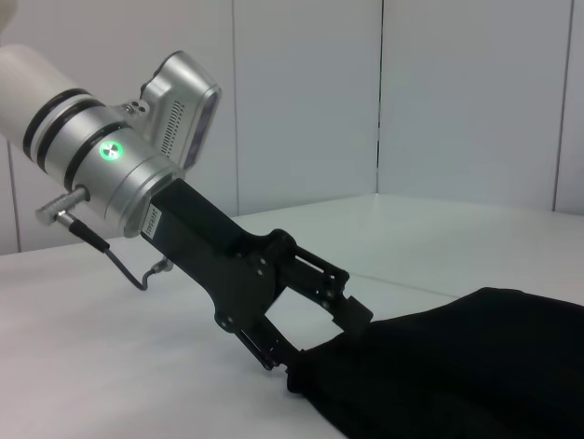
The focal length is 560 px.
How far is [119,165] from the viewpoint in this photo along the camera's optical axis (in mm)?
362

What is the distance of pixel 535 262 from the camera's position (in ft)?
2.299

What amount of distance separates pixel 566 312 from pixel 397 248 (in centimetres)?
30.7

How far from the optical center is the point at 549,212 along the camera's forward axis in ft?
3.485

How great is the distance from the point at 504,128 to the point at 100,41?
74.8cm

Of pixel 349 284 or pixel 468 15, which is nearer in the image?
pixel 349 284

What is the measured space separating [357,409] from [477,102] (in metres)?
0.924

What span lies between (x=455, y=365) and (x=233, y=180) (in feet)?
2.425

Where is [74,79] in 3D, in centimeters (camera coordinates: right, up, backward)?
(-32.6, 21.0, -86.1)

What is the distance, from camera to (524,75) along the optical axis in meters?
1.060

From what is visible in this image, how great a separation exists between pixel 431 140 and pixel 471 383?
0.913 m

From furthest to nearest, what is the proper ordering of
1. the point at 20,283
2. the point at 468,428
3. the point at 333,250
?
the point at 333,250 → the point at 20,283 → the point at 468,428

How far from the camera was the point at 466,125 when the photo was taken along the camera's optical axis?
115.8 centimetres

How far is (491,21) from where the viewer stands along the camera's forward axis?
3.586ft

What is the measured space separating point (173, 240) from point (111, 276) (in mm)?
327

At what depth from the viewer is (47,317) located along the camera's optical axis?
0.528 meters

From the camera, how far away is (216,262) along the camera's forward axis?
1.171 feet

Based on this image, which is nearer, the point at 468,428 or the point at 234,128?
the point at 468,428

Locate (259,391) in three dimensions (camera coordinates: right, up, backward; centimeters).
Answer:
(-2.2, -11.4, -37.4)

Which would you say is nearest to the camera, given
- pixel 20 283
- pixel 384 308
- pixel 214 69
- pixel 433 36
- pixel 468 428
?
pixel 468 428

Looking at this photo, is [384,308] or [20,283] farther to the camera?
[20,283]

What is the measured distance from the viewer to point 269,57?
3.581 feet

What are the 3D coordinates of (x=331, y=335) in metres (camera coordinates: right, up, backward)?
(0.032, -0.096, -0.466)
